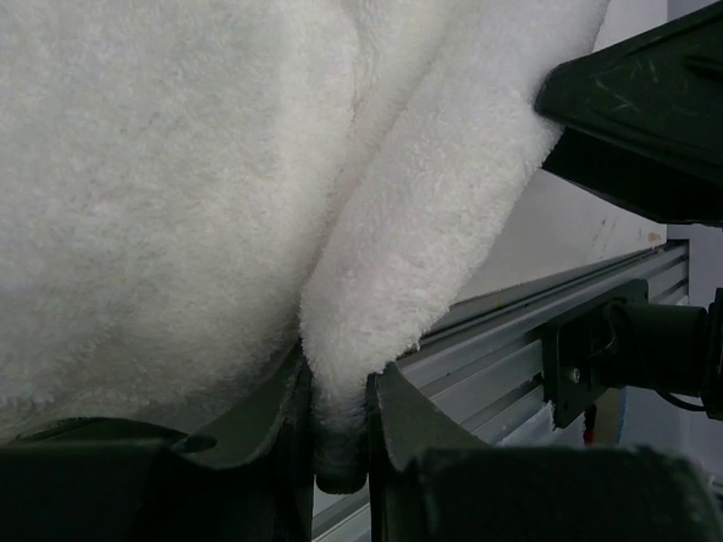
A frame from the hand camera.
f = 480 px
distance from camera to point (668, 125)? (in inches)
~4.7 inches

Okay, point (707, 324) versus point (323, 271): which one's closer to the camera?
point (323, 271)

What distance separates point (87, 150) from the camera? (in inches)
~4.3 inches

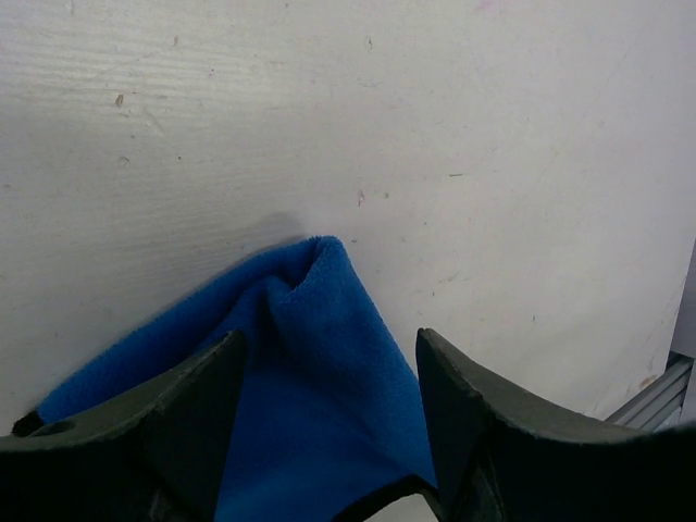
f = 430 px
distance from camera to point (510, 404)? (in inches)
~3.2 inches

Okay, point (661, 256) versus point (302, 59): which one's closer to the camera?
point (302, 59)

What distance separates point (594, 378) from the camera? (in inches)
~15.8 inches

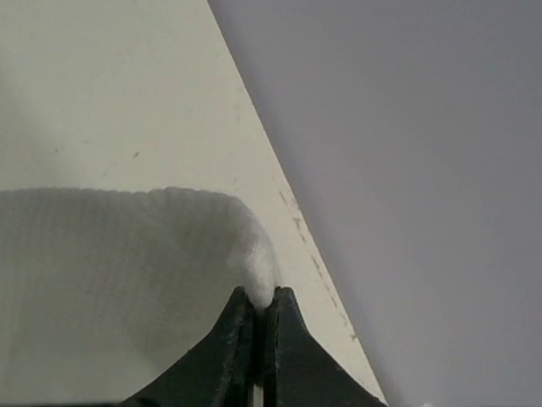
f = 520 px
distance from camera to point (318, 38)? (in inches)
~18.9 inches

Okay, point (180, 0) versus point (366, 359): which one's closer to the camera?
point (180, 0)

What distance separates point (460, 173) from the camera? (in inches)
~20.0 inches

